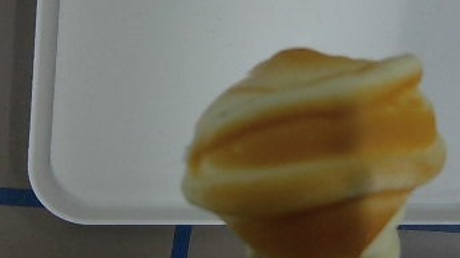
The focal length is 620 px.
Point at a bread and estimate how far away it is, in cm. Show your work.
Position in the image: (311, 154)
Endpoints: (197, 126), (408, 197)
Apparent size = sqrt((408 - 197)**2 + (197 - 126)**2) = 223 px
Actual size ~ 4.5 cm
Depth = focal length * actual size / apparent size = 620 * 4.5 / 223 = 12.5 cm
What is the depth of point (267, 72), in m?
0.14
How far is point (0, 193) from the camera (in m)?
0.35
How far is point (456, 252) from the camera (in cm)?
42.2
